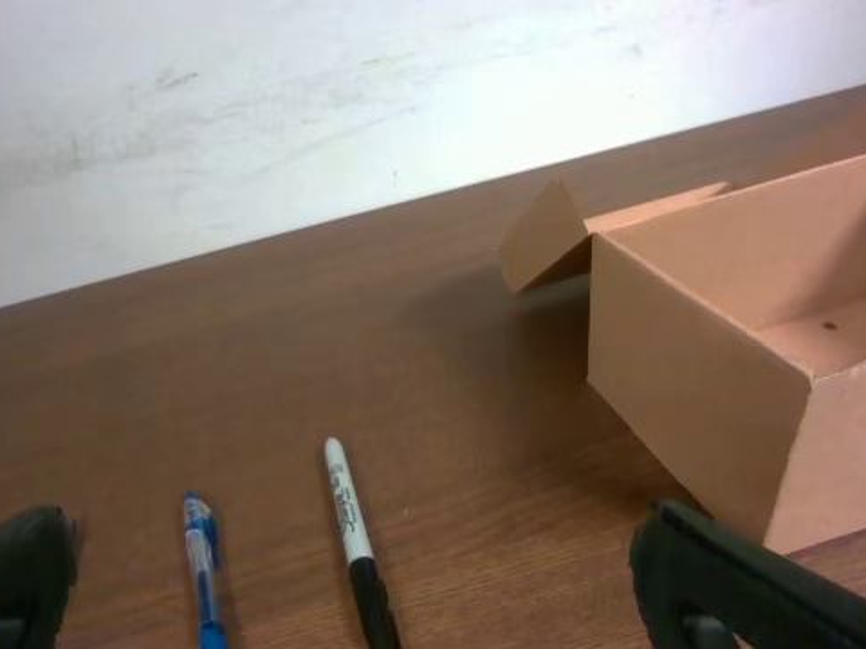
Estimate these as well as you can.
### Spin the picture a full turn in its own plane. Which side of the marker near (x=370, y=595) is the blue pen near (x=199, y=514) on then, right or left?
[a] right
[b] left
b

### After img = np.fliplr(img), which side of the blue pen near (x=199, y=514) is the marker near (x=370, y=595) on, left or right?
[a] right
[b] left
b

